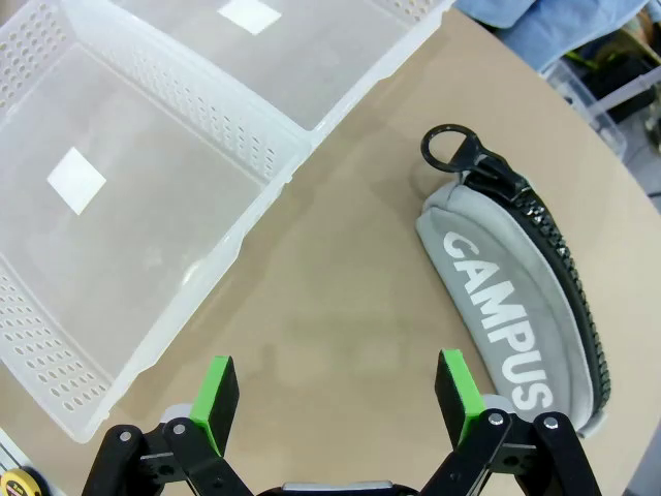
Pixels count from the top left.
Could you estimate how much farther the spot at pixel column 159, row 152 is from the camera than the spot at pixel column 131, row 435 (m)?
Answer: 0.174 m
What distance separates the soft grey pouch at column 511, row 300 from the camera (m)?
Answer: 0.238 m
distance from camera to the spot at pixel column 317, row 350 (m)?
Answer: 0.259 m
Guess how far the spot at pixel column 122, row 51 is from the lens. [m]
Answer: 0.234 m
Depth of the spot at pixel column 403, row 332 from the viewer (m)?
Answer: 0.270 m
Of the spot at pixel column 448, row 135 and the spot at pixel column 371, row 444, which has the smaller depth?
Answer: The spot at pixel column 371, row 444
